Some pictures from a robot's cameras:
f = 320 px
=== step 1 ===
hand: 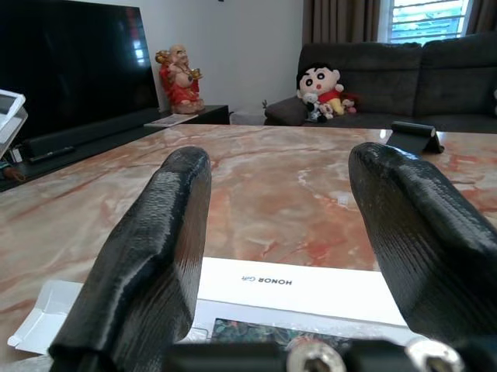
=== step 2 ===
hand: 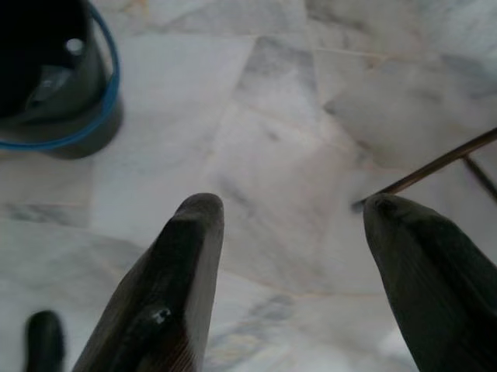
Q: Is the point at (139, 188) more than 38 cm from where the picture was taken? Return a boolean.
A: true
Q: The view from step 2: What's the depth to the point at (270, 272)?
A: 68.1 cm
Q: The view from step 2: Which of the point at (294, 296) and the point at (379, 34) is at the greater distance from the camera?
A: the point at (379, 34)
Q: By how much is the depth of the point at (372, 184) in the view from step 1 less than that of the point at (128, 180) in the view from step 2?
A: 59.7 cm
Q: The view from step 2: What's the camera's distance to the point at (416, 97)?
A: 83.5 cm
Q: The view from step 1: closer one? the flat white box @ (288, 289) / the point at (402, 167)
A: the point at (402, 167)
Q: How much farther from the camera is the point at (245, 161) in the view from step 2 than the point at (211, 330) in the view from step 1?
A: 49.5 cm
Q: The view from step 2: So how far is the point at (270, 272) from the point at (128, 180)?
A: 37.0 cm
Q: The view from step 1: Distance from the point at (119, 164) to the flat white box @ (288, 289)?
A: 54.7 cm
